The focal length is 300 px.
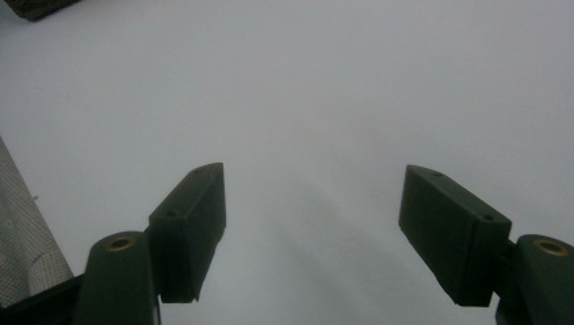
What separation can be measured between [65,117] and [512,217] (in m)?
0.328

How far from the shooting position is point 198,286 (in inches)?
2.91

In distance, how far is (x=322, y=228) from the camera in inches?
7.06

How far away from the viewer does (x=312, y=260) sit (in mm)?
170

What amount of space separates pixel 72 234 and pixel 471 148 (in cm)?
26.9

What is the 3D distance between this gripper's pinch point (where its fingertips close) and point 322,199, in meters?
0.079

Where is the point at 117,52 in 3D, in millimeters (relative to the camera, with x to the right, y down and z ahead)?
(-157, -103, 272)

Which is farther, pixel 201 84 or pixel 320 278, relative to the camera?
pixel 201 84

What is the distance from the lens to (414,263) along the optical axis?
6.53 inches

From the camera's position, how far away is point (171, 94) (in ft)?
0.792

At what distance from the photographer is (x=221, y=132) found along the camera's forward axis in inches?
8.62

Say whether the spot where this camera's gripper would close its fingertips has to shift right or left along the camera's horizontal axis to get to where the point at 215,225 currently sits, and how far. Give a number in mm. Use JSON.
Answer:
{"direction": "left", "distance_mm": 30}

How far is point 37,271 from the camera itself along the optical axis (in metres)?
0.221

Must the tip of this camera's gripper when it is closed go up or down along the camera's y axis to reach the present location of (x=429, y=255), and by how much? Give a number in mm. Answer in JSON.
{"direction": "down", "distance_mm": 20}

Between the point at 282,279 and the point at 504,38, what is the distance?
0.268 m

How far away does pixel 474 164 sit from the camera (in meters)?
0.193

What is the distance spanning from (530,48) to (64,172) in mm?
377

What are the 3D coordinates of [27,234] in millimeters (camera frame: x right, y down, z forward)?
(-207, 58, 234)

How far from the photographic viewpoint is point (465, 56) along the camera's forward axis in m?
0.241

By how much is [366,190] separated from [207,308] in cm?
11.7

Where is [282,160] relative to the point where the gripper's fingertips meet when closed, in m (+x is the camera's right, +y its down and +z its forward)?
(-0.012, -0.008, 0.091)

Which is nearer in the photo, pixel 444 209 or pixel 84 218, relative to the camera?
pixel 444 209

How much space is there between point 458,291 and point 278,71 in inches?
8.30

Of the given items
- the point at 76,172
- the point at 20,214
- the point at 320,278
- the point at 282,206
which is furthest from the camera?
the point at 20,214

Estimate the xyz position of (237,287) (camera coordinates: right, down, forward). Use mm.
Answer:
(-28, 71, 166)

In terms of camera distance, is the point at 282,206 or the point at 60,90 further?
the point at 60,90

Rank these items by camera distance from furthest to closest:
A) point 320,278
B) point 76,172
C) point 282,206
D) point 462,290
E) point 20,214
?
point 20,214, point 76,172, point 282,206, point 320,278, point 462,290
